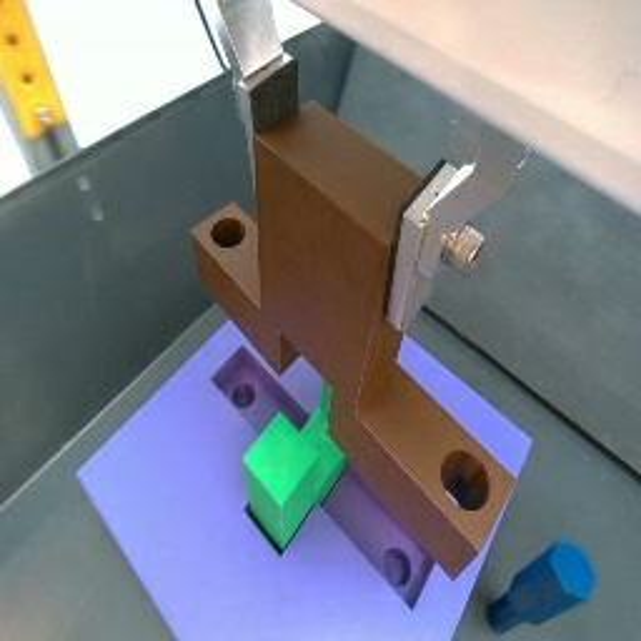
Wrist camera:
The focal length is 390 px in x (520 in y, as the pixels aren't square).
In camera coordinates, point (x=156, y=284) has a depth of 35 centimeters.
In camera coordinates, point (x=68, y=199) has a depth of 28 centimeters.
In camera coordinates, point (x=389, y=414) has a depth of 17 centimeters.
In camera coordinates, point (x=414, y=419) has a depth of 16 centimeters.
